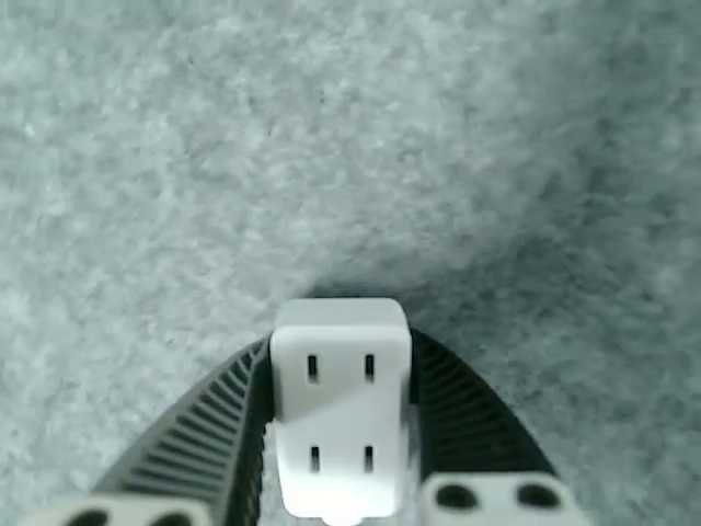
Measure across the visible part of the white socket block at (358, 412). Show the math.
Physical size ~ 2.9 cm
Opposite edges: (274, 412), (405, 412)
Apparent size = 405 - 274 = 131 px
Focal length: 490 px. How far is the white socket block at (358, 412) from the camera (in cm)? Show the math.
Depth = focal length * physical size / apparent size = 490 * 2.9 / 131 = 10.8 cm
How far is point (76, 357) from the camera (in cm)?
13.5
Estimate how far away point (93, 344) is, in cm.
13.4
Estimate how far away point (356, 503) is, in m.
0.116
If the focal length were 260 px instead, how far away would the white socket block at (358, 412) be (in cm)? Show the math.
Depth = focal length * physical size / apparent size = 260 * 2.9 / 131 = 5.8 cm
